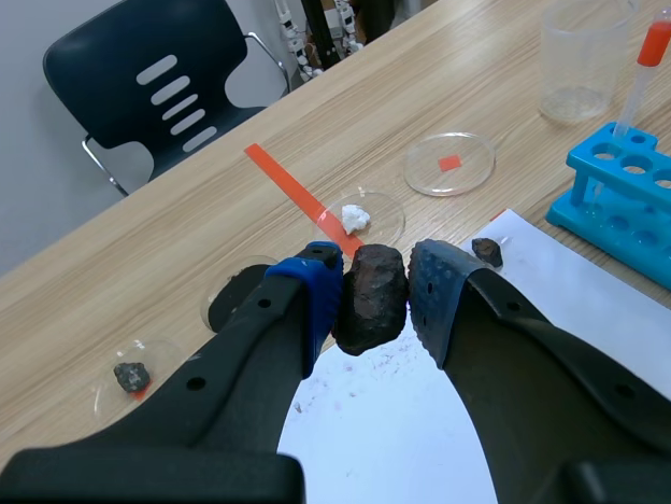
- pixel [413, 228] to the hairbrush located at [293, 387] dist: no hairbrush in view
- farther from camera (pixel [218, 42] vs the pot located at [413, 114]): can't see any pot
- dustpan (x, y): not in the image
- mineral in frame: yes
